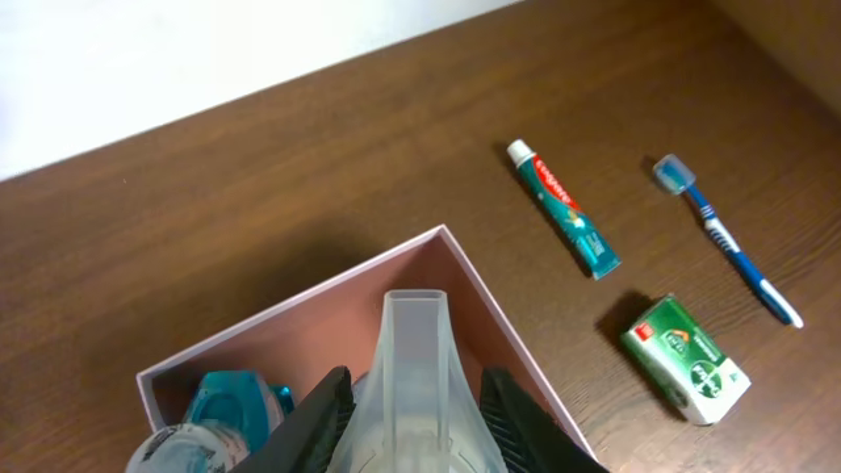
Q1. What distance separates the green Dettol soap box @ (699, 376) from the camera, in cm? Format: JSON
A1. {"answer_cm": 32.3}

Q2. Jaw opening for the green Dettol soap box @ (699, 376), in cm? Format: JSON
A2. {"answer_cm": 5.5}

